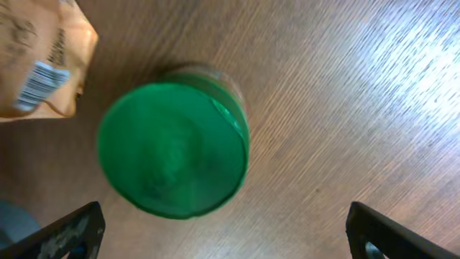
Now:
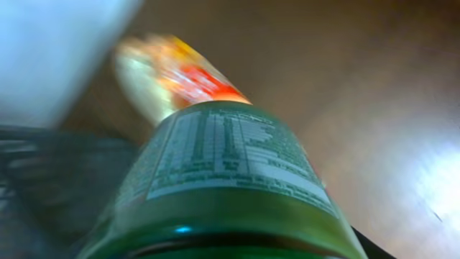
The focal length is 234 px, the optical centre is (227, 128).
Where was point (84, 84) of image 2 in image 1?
out of view
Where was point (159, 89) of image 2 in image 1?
out of view
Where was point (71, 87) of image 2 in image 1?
out of view
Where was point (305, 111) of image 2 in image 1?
out of view
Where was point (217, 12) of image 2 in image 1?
out of view
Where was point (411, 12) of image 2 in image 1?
out of view
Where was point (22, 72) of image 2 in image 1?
out of view
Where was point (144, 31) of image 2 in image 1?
out of view
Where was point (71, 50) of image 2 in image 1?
out of view
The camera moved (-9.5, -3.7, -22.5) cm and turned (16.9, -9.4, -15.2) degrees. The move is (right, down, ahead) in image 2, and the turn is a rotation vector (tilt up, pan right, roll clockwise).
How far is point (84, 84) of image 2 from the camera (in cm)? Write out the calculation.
Same point in image 1: out of view, so can't triangulate
Depth ~ 50.8 cm
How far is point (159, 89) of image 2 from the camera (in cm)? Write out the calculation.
Same point in image 1: out of view, so can't triangulate
Depth ~ 30.1 cm
